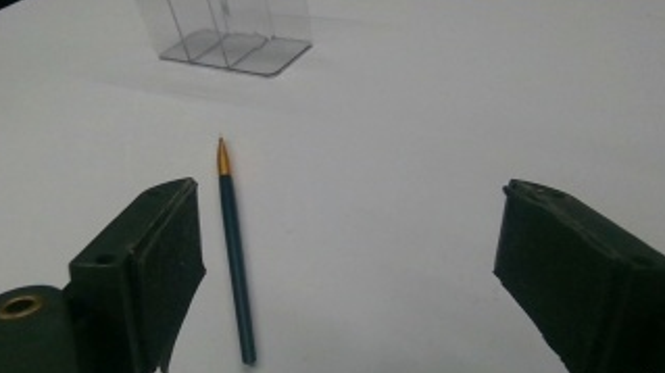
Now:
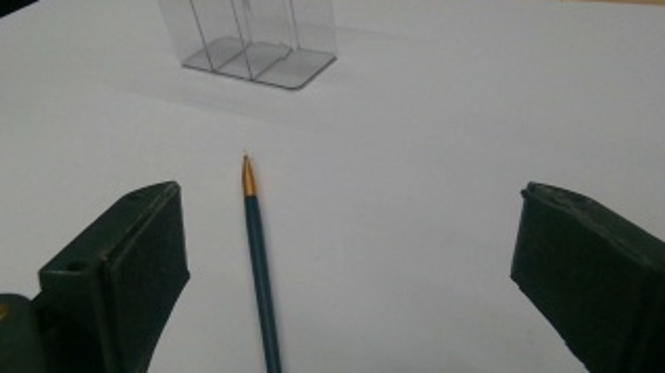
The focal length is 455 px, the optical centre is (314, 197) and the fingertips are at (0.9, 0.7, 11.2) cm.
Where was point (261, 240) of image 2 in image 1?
[235, 221]
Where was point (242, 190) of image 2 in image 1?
[217, 171]
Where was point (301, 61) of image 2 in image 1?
[276, 49]
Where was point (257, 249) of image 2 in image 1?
[231, 226]
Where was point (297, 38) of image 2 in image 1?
[272, 28]
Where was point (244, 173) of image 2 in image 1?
[219, 155]
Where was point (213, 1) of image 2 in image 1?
out of view
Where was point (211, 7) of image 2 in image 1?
[187, 2]
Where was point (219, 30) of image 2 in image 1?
[196, 23]
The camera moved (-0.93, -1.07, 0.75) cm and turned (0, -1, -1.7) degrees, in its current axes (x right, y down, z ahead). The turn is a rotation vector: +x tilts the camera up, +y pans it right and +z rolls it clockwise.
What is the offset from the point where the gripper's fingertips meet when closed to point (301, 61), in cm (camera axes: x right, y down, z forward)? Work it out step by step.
Same point in image 1: (276, 49)
Lens distortion: small, but the point shifts too little to triangulate reliably
Depth ≈ 31.5 cm
Right of the camera = (x − centre x) × depth / focal length = (301 − 314) × 31.5 / 455 = -0.9 cm
Down from the camera = (y − centre y) × depth / focal length = (61 − 197) × 31.5 / 455 = -9.4 cm
From the fingertips = (right, down, depth) − fingertips = (-0.9, -9.4, 31.5) − (0.9, 0.7, 11.2) = (-1.8, -10.1, 20.3) cm
Would closing now pinch that exact spot? no
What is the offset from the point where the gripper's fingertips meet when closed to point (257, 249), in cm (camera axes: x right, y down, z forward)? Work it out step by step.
Same point in image 1: (231, 226)
Lens distortion: small
With the camera's turn undone = (231, 226) rotated by (0, 1, 1.7) degrees = (238, 224)
Shift in y = 224 − 249 = -25 px
Pixels from centre = 224 − 197 = 27 px
Depth = (focal length × move down − pixels from centre × move ahead) / shift = (455 × (-1.07) − 27 × 0.75) / (-25) = (-486.85 − 20.25) / (-25) = -507.1 / (-25) = 20.3 cm
Right of the camera = (x − centre x) × depth / focal length = (257 − 314) × 20.3 / 455 = -2.5 cm
Down from the camera = (y − centre y) × depth / focal length = (249 − 197) × 20.3 / 455 = 2.3 cm
From the fingertips = (right, down, depth) − fingertips = (-2.5, 2.3, 20.3) − (0.9, 0.7, 11.2) = (-3.4, 1.6, 9.1) cm
Would closing now pinch that exact spot? no
